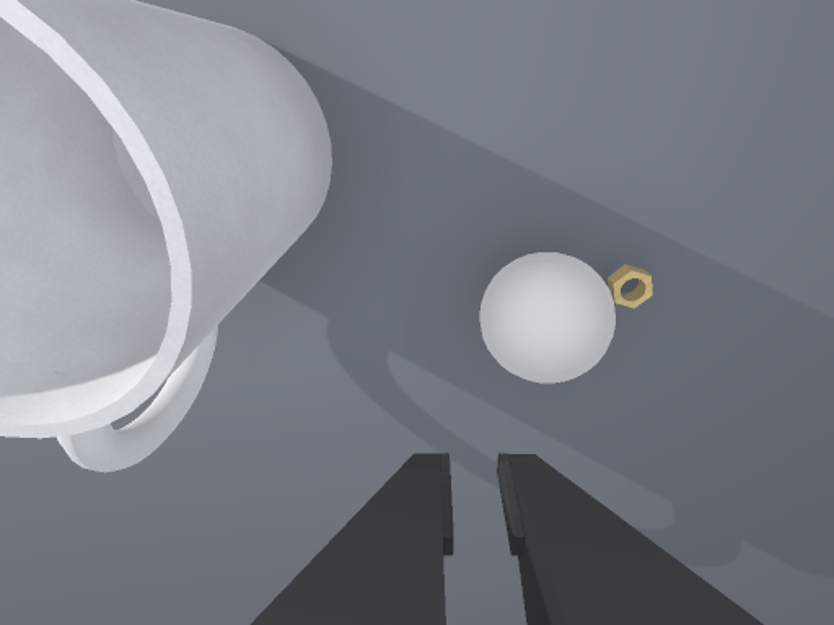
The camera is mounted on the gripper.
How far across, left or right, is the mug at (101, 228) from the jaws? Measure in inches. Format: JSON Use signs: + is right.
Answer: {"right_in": -4.3}
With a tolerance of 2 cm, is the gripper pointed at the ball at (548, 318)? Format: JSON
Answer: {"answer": false}
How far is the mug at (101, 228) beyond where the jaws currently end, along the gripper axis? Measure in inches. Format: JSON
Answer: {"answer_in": 2.0}
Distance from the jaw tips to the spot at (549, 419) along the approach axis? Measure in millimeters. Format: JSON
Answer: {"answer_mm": 74}
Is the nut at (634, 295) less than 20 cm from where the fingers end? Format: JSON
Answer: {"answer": true}
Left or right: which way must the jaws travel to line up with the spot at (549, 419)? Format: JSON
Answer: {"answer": "right"}
